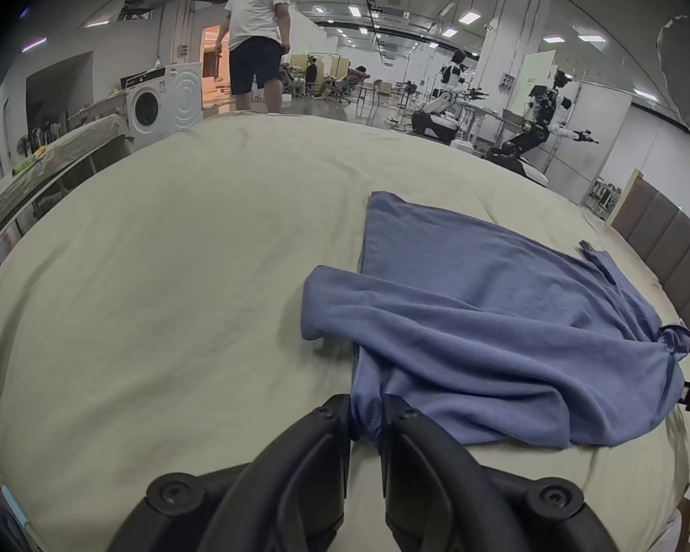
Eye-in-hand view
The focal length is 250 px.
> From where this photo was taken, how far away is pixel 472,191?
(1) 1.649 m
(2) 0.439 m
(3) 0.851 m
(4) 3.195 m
2
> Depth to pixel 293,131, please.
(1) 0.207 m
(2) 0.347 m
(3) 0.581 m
3
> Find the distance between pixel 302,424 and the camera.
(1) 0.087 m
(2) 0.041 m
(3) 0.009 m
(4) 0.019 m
1
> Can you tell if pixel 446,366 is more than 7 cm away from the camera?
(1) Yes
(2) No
1
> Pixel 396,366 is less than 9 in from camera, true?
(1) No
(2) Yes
2
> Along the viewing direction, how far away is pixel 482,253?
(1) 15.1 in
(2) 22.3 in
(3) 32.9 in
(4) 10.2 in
4
